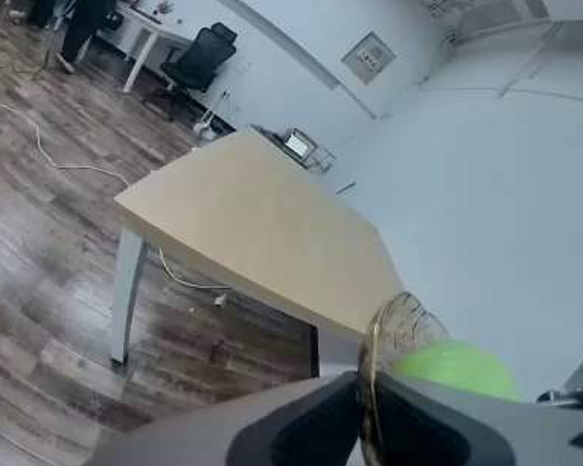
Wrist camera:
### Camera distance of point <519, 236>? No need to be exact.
Point <519, 236> sits about 24 in away.

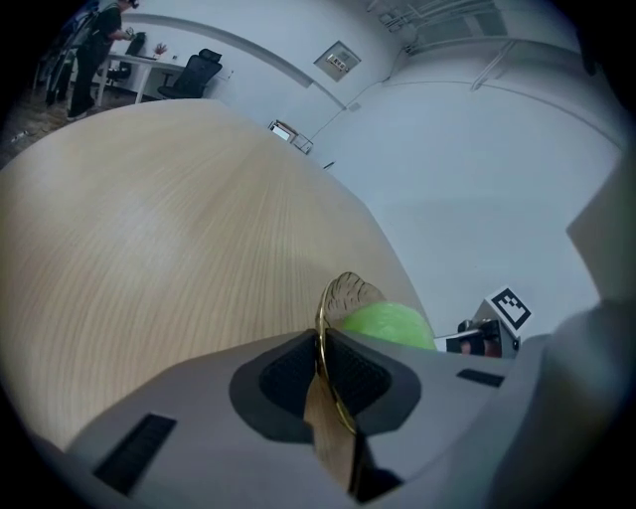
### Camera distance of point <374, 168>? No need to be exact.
Point <374, 168> sits about 40 in away.

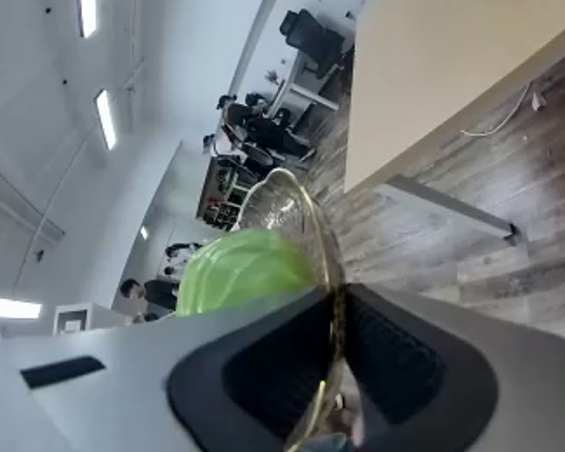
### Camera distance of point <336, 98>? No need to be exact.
Point <336, 98> sits about 127 in away.

